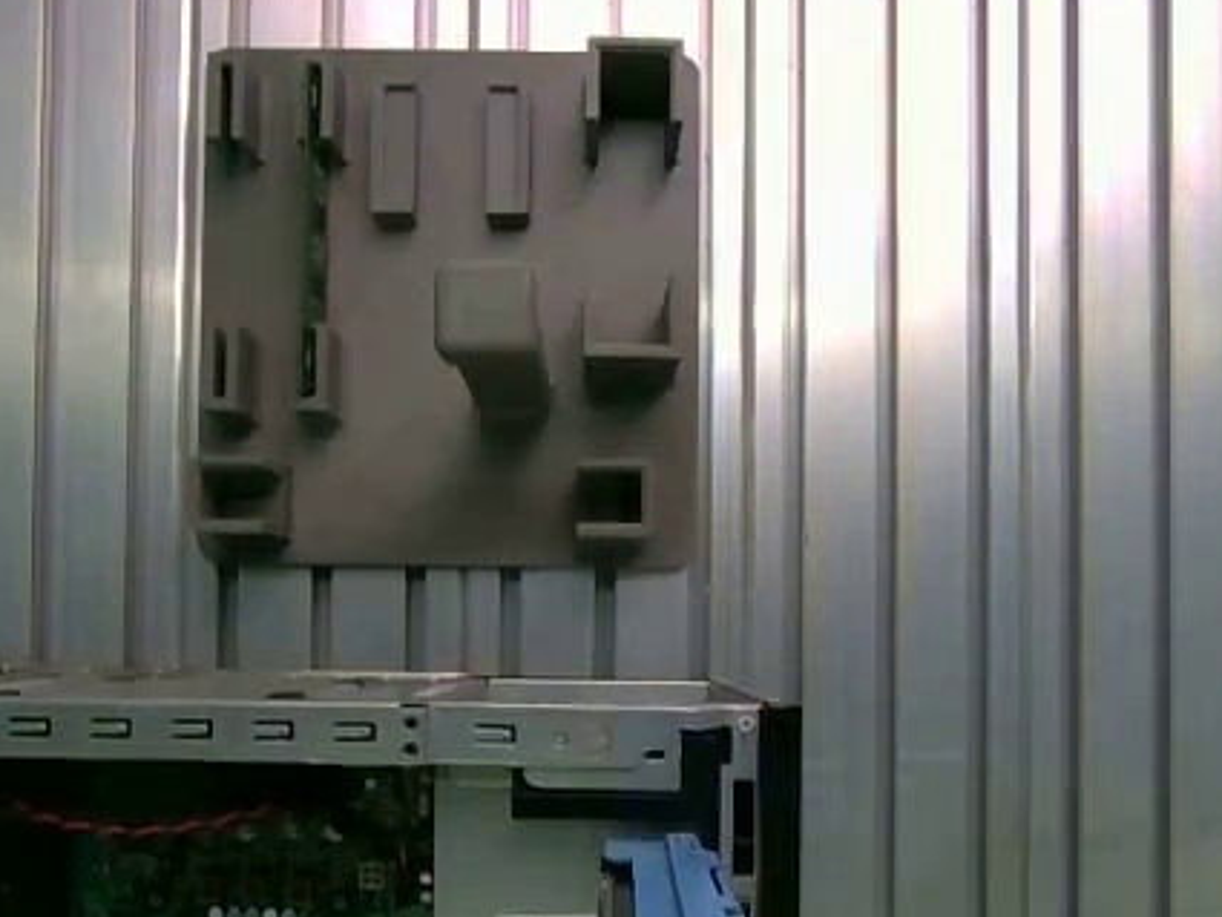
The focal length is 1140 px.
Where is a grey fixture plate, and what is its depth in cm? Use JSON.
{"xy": [455, 156], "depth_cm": 46.8}
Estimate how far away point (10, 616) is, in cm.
47.7
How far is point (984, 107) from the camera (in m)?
0.489
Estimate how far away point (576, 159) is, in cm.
47.1
